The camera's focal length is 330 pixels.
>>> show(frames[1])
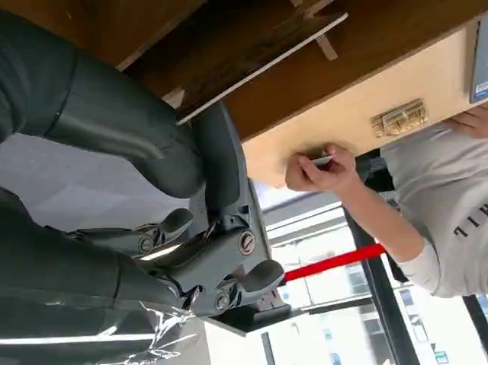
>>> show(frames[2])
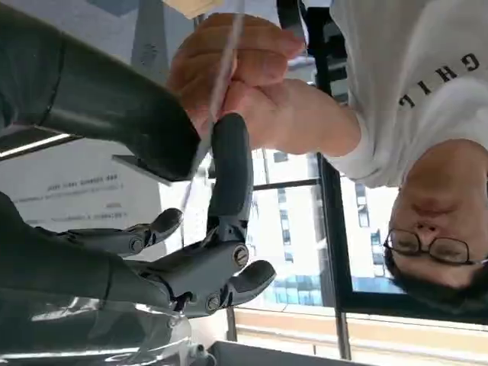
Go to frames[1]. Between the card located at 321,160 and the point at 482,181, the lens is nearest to the card located at 321,160.
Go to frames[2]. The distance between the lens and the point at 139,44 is 131 centimeters.
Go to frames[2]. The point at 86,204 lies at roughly 360 centimeters from the camera.
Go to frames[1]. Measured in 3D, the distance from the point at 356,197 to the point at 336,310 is 325 centimeters.
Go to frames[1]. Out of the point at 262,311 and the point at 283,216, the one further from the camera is the point at 283,216.
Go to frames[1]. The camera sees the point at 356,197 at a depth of 63 centimeters.
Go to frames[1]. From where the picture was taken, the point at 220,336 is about 310 centimeters away.
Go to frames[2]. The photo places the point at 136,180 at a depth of 328 centimeters.
